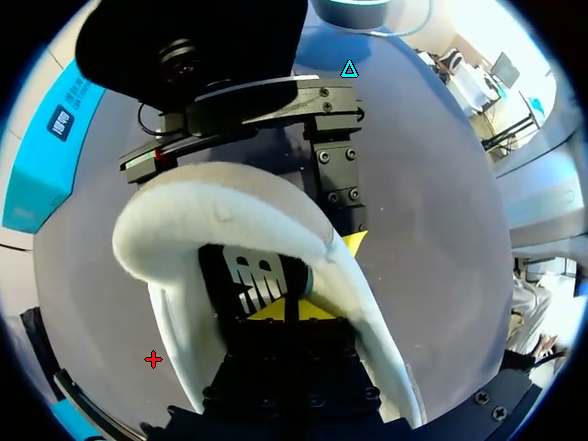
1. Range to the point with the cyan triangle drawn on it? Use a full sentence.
The point with the cyan triangle drawn on it sits 17.9 cm from the camera.
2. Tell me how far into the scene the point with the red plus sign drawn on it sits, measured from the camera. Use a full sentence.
The camera's distance to the point with the red plus sign drawn on it comes out to 11.9 cm.
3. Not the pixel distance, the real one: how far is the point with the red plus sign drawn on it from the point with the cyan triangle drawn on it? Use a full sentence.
The 3D distance between the point with the red plus sign drawn on it and the point with the cyan triangle drawn on it comes to 39.6 cm.
